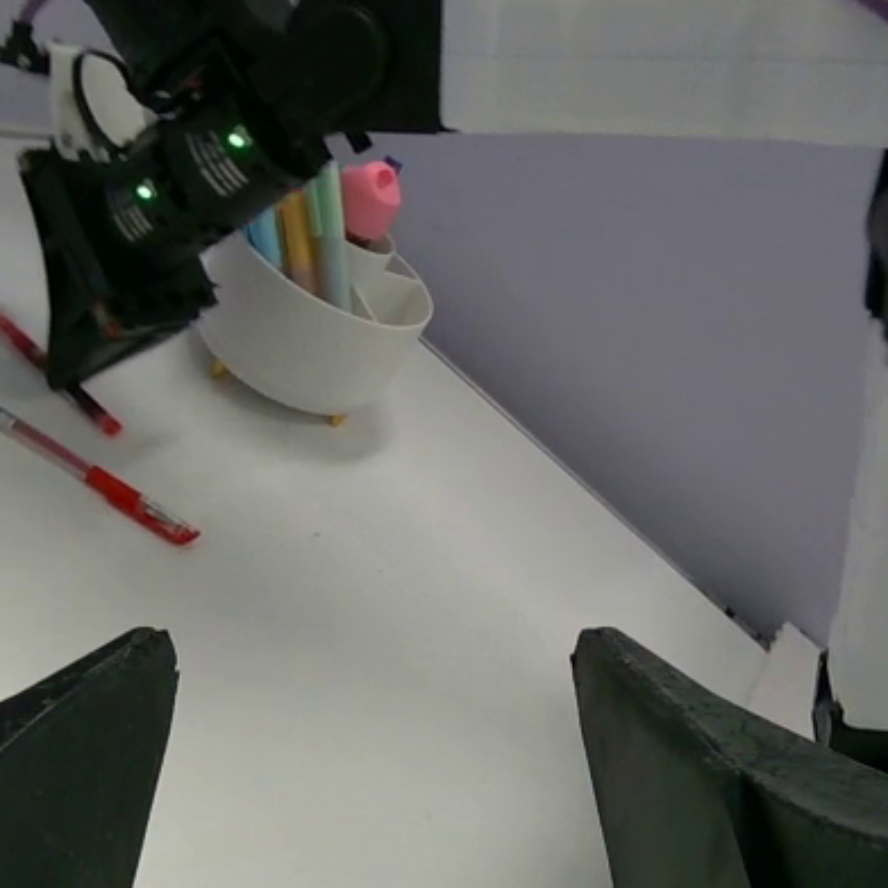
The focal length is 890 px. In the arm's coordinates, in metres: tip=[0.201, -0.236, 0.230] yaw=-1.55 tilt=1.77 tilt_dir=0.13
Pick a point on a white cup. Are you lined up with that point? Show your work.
White cup: at (334, 355)
Going straight down, the gripper lands: below the picture
Gap right in the picture ≈ 0.037 m
Gap up in the picture ≈ 0.419 m
Picture right, in the arm's axes = (cos(yaw), sin(yaw)) = (cos(-1.55), sin(-1.55)) = (0.021, -1.000)
Picture up, in the arm's axes = (-sin(yaw), cos(yaw)) = (1.000, 0.021)
Move = gap right × picture right + gap up × picture up = 0.037 × (0.021, -1.000) + 0.419 × (1.000, 0.021) = (0.420, -0.028) m
Target = tip + move = (0.201, -0.236) + (0.420, -0.028) = (0.621, -0.264) m
Distance to move = √(0.420² + (-0.028)²) = 0.421 m
Lined up (within 0.02 m)? 0.421 ≥ 0.02, so no
